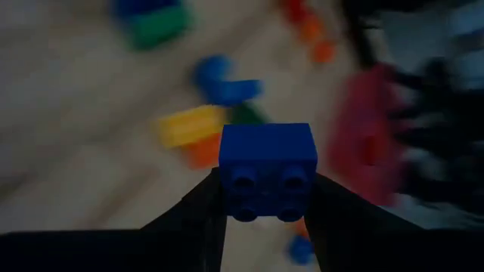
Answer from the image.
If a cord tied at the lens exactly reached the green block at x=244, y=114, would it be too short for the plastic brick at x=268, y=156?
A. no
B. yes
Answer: A
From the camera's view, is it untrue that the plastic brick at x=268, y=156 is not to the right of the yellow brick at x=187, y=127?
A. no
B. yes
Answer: B
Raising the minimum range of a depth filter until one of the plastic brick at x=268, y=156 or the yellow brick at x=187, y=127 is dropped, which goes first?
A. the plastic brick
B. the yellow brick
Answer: A
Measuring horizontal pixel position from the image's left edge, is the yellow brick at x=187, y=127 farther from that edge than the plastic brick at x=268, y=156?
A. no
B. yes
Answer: A
